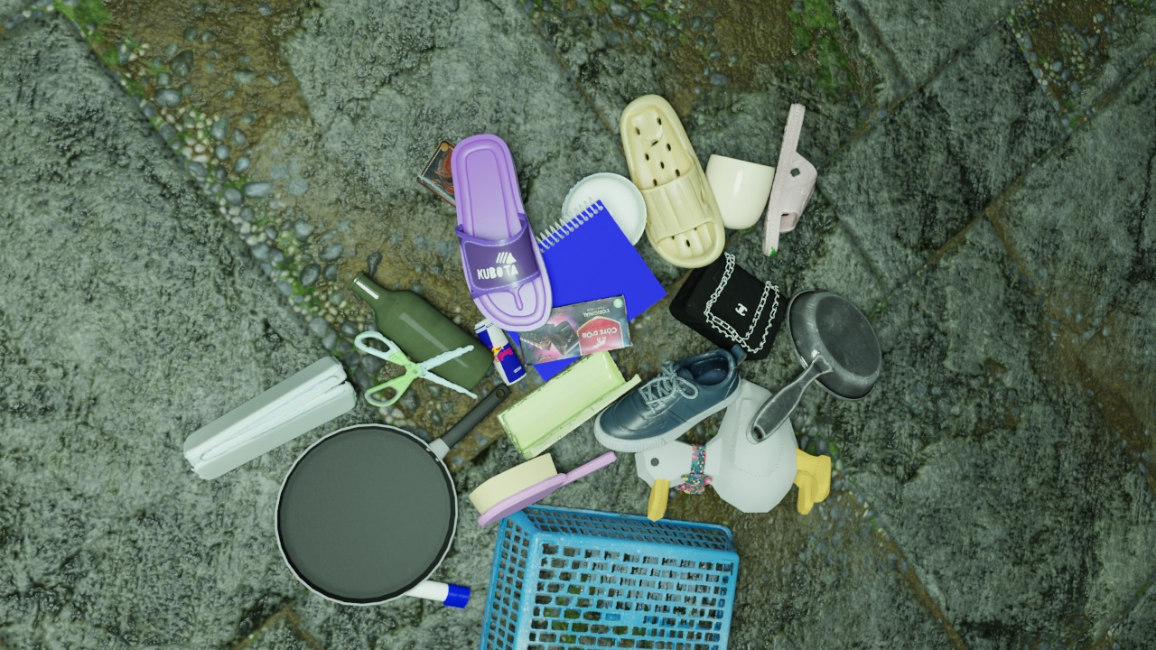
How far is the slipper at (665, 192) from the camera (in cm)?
117.8
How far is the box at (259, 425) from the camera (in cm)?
101.2
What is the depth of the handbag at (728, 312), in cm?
121.1
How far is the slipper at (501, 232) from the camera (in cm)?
107.5
